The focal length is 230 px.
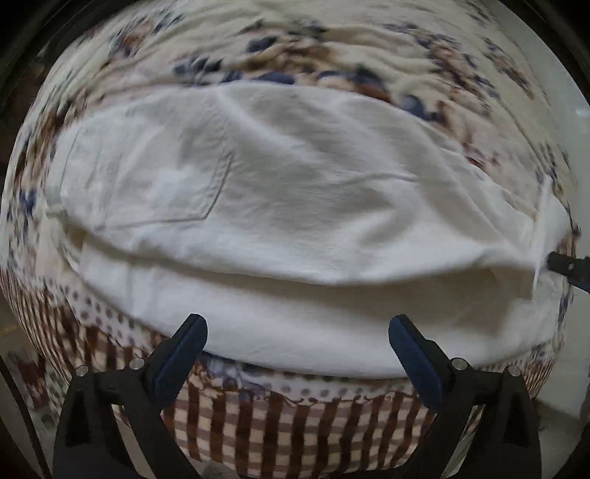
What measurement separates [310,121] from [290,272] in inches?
5.57

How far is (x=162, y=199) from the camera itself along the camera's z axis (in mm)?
197

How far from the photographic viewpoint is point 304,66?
0.20 m

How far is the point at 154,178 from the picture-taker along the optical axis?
0.20 metres

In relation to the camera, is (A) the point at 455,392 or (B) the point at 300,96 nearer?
(A) the point at 455,392

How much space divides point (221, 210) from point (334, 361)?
17.9cm

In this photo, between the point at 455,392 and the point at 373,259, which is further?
the point at 373,259

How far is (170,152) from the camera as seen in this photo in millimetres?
196

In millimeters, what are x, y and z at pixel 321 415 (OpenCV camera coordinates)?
(29, 190, 211)

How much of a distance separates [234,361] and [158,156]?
0.23 m

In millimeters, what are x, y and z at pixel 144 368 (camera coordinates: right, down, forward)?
(-50, 39, 55)

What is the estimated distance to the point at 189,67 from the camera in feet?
0.63

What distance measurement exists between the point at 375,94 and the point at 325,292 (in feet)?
0.76

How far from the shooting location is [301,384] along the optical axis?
21.4 centimetres

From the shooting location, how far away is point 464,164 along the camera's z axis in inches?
8.09

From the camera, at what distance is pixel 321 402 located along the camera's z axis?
21.3 cm

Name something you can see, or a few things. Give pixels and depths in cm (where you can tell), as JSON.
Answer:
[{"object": "floral blanket", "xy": [331, 48]}, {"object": "patch pocket", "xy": [147, 184], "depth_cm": 19.6}, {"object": "cream blanket", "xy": [368, 44]}]
